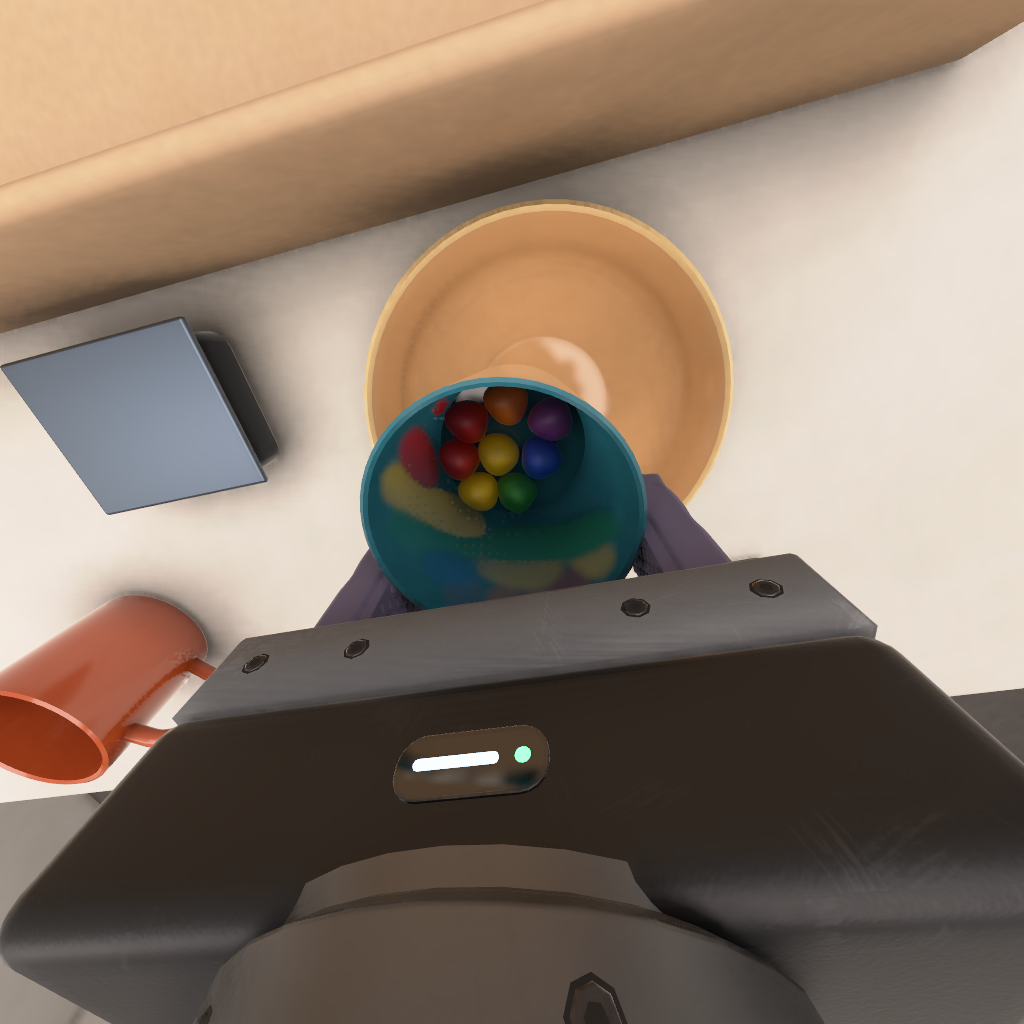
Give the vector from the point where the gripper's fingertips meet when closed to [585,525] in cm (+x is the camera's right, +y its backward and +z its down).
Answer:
(2.2, 4.0, 1.5)

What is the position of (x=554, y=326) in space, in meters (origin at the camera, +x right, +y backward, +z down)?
(0.023, -0.216, -0.101)

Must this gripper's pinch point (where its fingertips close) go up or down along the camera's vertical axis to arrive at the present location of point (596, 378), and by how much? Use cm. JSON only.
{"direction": "up", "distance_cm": 6.7}

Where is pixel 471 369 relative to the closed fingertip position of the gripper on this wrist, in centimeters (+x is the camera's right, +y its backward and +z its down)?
(-2.8, -4.1, -7.1)

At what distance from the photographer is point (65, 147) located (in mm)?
190

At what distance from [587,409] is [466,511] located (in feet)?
0.302

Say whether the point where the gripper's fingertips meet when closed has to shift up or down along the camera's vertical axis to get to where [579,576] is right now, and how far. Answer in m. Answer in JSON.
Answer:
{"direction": "down", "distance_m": 0.031}

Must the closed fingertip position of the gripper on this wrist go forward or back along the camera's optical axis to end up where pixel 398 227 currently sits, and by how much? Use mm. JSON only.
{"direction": "forward", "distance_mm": 21}

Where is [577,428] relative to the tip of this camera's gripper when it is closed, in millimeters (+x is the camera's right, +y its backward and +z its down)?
(22, 18, -25)

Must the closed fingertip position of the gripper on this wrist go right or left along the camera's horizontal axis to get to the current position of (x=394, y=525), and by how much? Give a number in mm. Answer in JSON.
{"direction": "left", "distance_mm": 42}

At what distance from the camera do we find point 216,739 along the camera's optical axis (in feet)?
0.197

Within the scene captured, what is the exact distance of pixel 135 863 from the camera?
0.151ft

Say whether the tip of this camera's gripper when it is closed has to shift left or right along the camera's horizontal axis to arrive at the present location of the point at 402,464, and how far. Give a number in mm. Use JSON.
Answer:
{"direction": "left", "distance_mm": 40}

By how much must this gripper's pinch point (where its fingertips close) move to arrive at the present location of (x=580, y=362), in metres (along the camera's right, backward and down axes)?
(0.033, -0.040, -0.075)

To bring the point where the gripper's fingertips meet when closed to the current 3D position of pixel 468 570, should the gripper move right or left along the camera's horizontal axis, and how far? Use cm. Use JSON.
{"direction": "left", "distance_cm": 2.1}

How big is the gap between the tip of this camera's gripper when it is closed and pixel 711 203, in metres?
0.172

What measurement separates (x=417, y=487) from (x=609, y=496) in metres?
0.068

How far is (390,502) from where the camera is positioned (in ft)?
0.398

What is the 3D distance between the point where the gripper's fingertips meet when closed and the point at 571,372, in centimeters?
8.7

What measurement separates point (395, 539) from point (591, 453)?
0.083 meters
